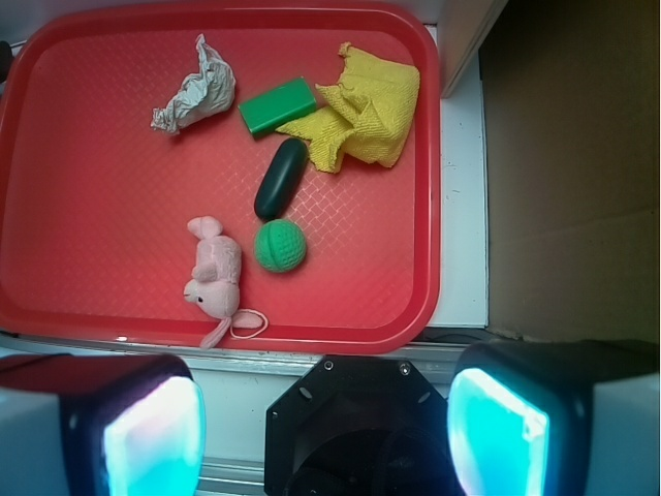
What is the distance between the camera and the ball at (280, 245)?
[A] 13 cm
[B] 26 cm
[C] 18 cm
-> [B] 26 cm
If I'm looking through this camera, how far away is the bunny at (215, 274)?
[A] 26 cm
[B] 54 cm
-> [A] 26 cm
Of the block at (277, 104) and the cloth at (362, 119), which is a longer way from the camera?
[A] the cloth
[B] the block
-> [B] the block
Where along the depth axis is the pickle at (281, 177), counting from the camera?
[A] 61 cm
[B] 28 cm
-> [B] 28 cm
From the camera's point of view, is the spot at pixel (193, 302) or the spot at pixel (647, 93) farther away?
[A] the spot at pixel (647, 93)
[B] the spot at pixel (193, 302)
-> [B] the spot at pixel (193, 302)
If you measured straight from the spot at pixel (186, 213) to the ball at (280, 245) with a ruler, what would you get?
[A] 10 cm
[B] 21 cm
-> [A] 10 cm
